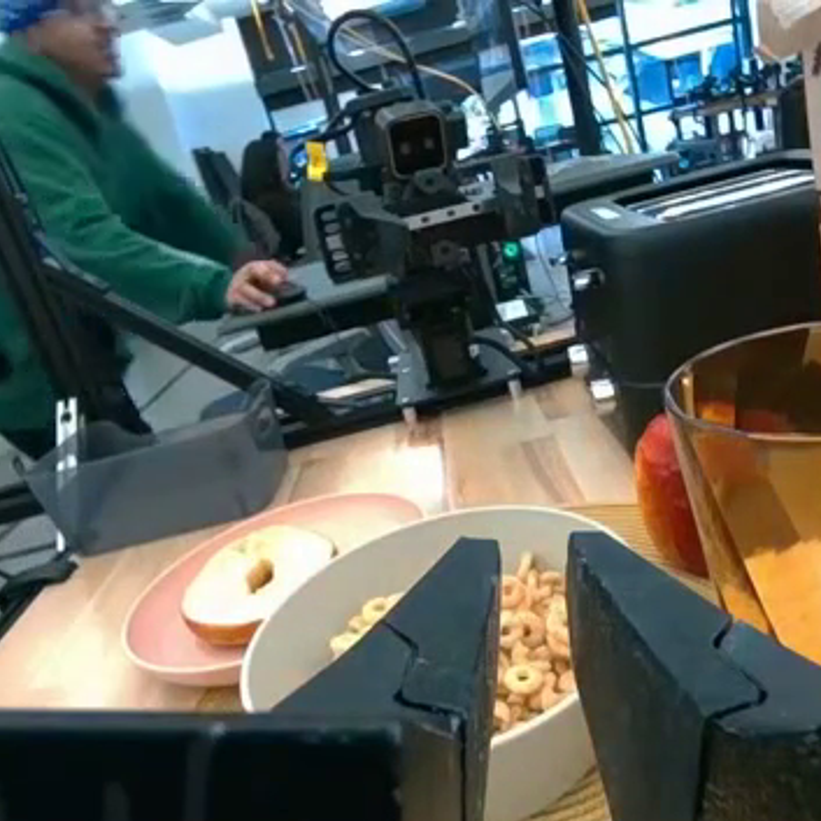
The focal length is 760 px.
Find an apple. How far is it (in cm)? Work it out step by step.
Location: (657, 463)
Endpoints: (646, 430), (681, 567)
Size in the image = √((681 − 646)² + (567 − 430)²) = 141 px
True size ≈ 7.4 cm
Distance = focal length × true size ÷ size in the image = 760 × 7.4 ÷ 141 = 39.9 cm
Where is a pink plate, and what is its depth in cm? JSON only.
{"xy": [352, 519], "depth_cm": 55.0}
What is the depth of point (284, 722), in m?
0.035
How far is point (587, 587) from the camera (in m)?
0.093
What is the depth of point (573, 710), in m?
0.259
